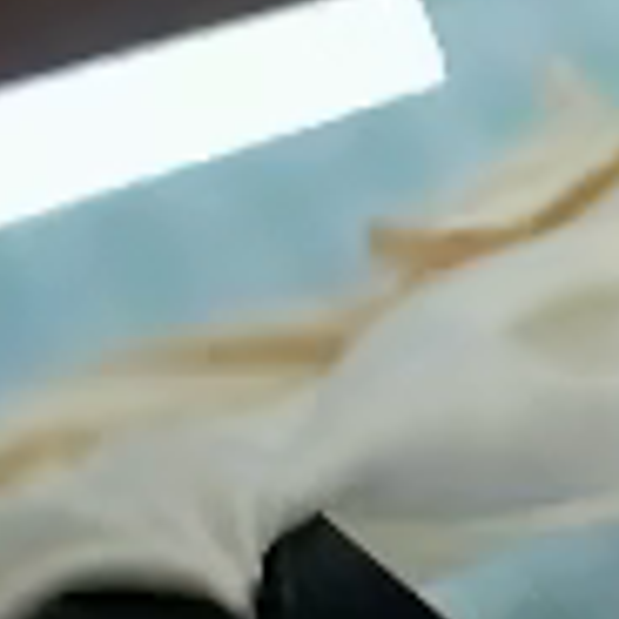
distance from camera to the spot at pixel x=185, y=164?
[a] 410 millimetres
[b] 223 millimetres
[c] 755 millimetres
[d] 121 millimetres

c

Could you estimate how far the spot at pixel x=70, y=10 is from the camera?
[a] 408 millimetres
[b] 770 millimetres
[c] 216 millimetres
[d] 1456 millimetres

b

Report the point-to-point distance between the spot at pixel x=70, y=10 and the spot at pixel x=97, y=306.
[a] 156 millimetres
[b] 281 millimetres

a

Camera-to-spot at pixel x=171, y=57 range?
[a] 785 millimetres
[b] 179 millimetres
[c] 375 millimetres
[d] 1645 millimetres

a

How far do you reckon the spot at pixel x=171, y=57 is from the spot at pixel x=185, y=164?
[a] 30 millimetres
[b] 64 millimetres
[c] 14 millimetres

b

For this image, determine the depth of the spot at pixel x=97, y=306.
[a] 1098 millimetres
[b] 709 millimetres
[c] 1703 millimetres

b

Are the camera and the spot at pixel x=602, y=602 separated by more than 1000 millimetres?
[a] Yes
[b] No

b

